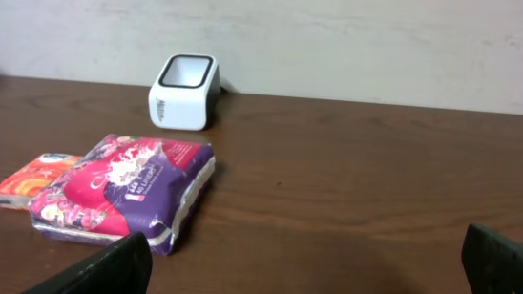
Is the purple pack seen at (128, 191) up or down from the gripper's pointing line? down
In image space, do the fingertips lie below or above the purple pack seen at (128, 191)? below
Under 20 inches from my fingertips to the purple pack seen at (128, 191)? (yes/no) yes
